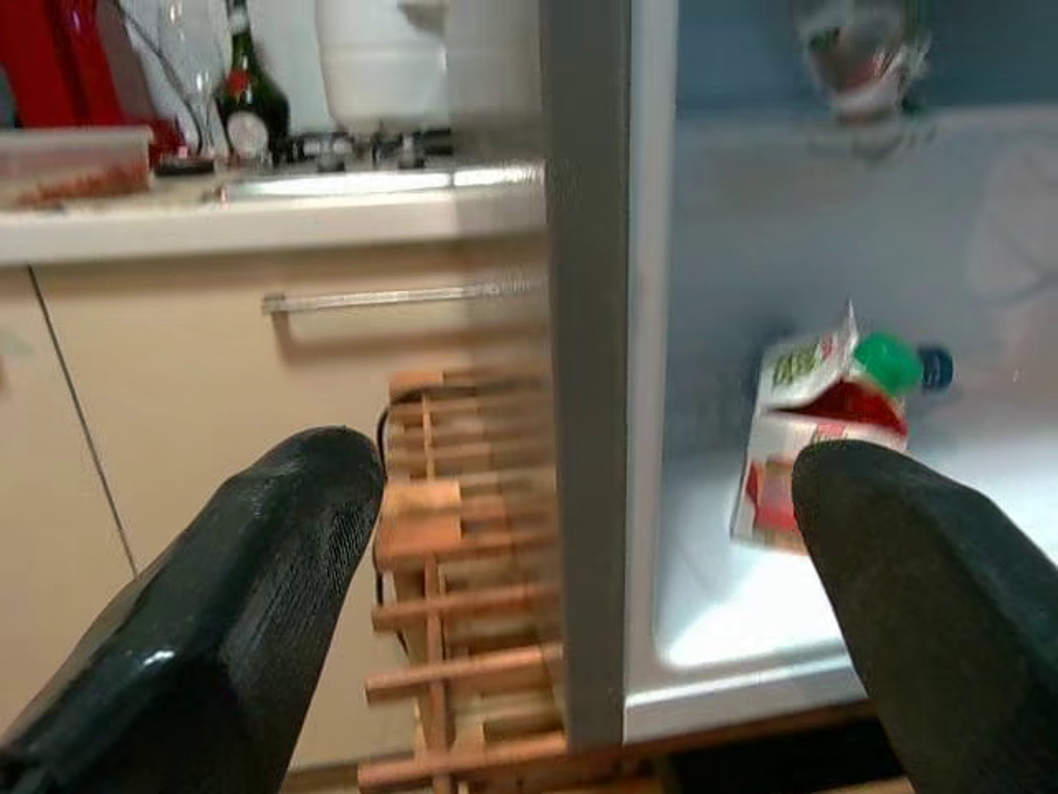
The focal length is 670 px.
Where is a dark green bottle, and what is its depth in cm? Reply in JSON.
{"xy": [252, 103], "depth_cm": 93.2}
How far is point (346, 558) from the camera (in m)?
0.09
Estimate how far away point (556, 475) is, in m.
0.22
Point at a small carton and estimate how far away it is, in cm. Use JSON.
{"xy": [802, 368], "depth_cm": 29.6}
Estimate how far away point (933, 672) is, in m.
0.07
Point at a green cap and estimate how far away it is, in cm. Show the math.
Position in the image: (886, 356)
Opposite edges: (867, 338), (918, 388)
Apparent span = √((918 − 867)² + (388 − 338)²) = 71 px
True span ≈ 3.1 cm
Distance from the camera = focal length × true span / apparent span = 670 × 3.1 / 71 = 29.3 cm
